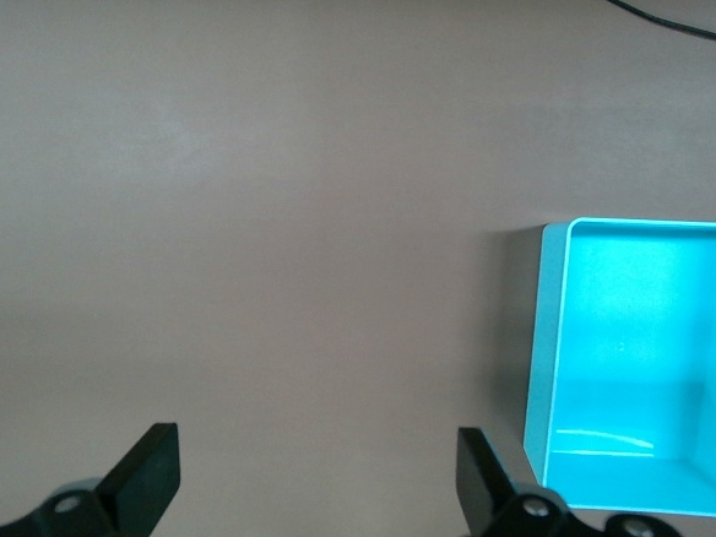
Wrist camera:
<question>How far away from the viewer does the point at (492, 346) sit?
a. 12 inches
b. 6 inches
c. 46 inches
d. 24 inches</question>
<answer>d. 24 inches</answer>
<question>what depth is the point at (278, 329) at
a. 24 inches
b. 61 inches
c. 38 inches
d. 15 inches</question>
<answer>a. 24 inches</answer>
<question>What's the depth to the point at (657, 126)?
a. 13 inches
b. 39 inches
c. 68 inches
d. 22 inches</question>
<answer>d. 22 inches</answer>
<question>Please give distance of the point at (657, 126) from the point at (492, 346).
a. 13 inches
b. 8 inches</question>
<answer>a. 13 inches</answer>
